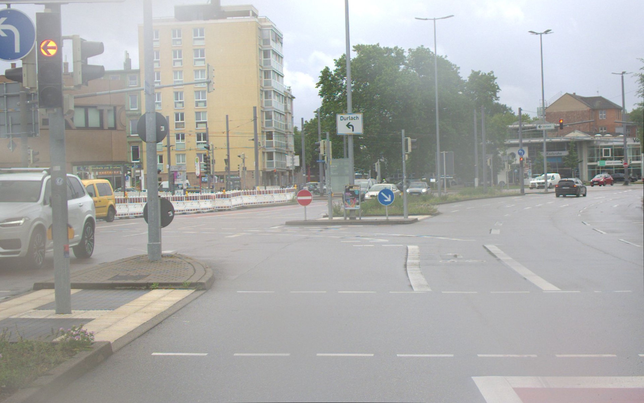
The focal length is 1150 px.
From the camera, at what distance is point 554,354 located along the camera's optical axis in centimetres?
1030

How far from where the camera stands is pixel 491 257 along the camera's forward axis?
22857 mm

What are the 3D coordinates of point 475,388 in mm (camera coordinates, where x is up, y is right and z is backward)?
(-1412, 1162, -8572)

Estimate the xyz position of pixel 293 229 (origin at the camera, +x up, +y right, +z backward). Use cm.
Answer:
(-101, -81, -3609)

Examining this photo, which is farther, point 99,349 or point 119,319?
point 119,319

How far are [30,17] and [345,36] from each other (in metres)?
28.8

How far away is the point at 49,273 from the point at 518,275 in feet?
25.9

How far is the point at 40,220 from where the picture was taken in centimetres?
2086

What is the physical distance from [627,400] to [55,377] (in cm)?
408

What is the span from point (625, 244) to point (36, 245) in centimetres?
1371

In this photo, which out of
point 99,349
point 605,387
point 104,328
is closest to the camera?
point 605,387

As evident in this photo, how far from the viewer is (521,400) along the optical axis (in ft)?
26.7

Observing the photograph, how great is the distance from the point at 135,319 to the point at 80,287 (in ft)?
11.8

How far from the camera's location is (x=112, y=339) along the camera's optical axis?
11.1 metres

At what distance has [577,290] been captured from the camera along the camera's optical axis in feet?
53.1

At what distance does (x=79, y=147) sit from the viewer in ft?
210

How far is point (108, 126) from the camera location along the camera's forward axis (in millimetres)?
65468

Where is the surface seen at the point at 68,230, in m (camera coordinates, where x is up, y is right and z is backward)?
(-0.63, -4.77, -21.85)

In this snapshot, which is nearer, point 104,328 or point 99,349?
point 99,349

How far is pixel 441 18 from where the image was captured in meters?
76.2

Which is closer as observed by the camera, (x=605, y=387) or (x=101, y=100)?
(x=605, y=387)

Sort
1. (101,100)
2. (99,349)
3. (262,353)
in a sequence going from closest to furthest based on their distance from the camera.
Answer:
1. (99,349)
2. (262,353)
3. (101,100)

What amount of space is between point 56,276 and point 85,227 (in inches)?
164
